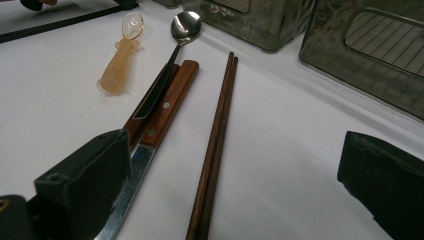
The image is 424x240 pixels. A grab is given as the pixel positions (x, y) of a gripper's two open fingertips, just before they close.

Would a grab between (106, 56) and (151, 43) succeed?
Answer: Yes

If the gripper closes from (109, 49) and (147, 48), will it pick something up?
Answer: Yes

